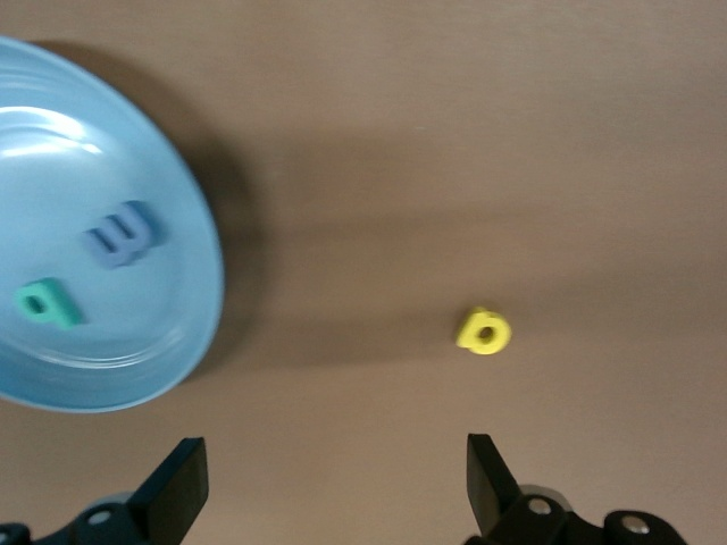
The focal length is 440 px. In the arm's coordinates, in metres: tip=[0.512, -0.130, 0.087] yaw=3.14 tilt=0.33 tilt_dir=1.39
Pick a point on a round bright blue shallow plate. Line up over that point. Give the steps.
Round bright blue shallow plate: at (82, 153)
Spot straight below the gripper: (358, 317)
Offset right in the image: about -0.136 m
Offset up in the image: about 0.094 m
Image right, in the arm's axes = (cos(yaw), sin(yaw)) = (cos(3.14), sin(3.14)) = (-1.000, 0.002)
Image up, in the arm's axes = (-sin(yaw), cos(yaw)) = (-0.002, -1.000)
Move = offset right * image right + offset up * image up = -0.136 * (-1.000, 0.002) + 0.094 * (-0.002, -1.000) = (0.136, -0.094) m
Target = tip + move = (0.512, -0.130) + (0.136, -0.094) = (0.648, -0.224) m
Distance to move = sqrt(0.136^2 + (-0.094)^2) = 0.165 m
Lined up before moving (within 0.02 m)? 0.165 >= 0.02, so no
